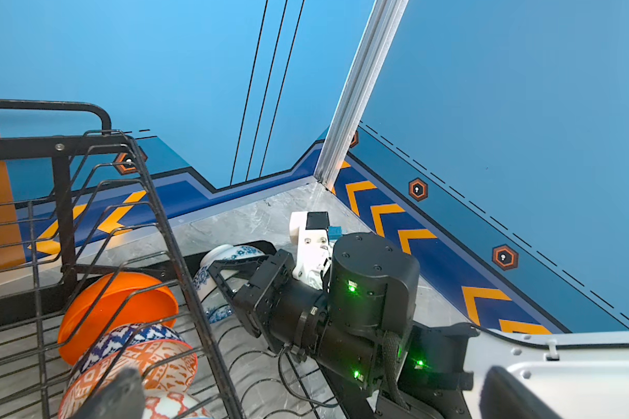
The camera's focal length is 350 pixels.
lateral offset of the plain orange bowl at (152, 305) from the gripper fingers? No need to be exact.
left by 17 centimetres

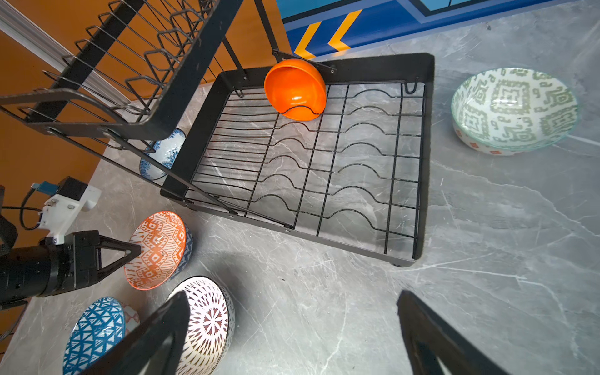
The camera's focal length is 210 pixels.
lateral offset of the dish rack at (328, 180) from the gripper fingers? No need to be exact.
right by 6 centimetres

